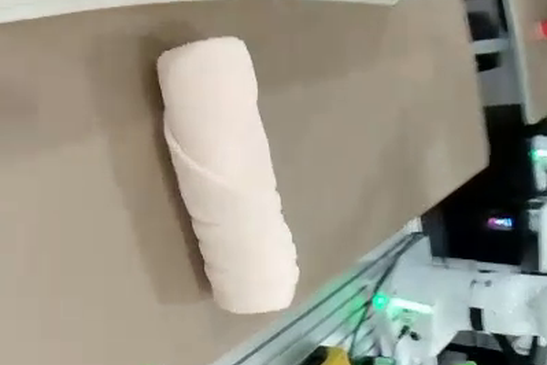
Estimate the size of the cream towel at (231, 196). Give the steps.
Real size ~ 21.2 cm
Edge pixels: (195, 41), (258, 313)
Apparent size = sqrt((258 - 195)**2 + (313 - 41)**2) = 279 px
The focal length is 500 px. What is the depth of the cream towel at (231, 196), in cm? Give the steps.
Distance = focal length * real size / apparent size = 500 * 21.2 / 279 = 38.0 cm
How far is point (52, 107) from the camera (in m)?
0.30
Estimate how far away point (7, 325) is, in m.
0.29
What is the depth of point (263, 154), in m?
0.38
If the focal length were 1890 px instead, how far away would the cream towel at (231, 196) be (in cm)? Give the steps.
Distance = focal length * real size / apparent size = 1890 * 21.2 / 279 = 143.6 cm
